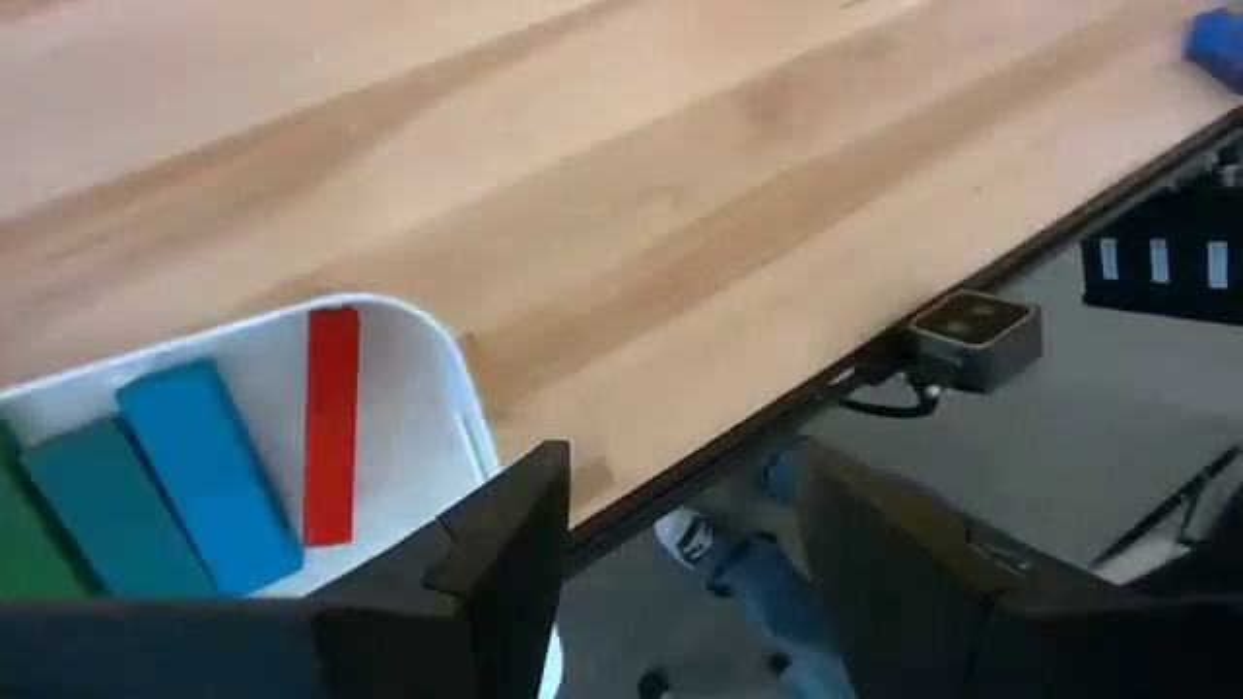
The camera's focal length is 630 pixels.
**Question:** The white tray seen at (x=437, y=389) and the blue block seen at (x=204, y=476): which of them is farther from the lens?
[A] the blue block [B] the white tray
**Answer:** B

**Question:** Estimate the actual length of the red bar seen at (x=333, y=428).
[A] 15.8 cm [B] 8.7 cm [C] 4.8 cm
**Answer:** B

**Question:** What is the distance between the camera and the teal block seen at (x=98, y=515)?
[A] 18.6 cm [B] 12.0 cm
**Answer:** A

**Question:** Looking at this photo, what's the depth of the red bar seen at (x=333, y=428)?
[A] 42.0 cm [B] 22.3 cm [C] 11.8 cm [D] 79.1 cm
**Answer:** B

